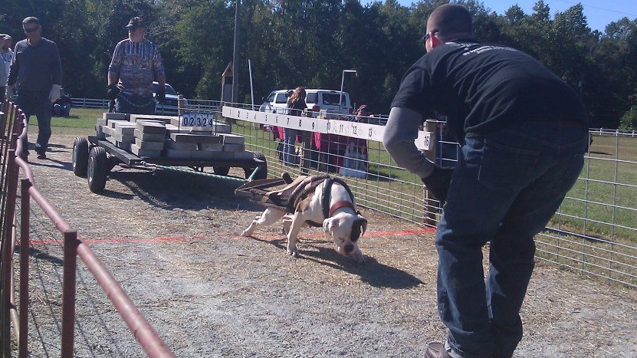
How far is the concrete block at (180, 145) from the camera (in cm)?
790.2
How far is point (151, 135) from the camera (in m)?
7.680
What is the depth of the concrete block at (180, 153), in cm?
784.8
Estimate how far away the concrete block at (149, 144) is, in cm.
765.6
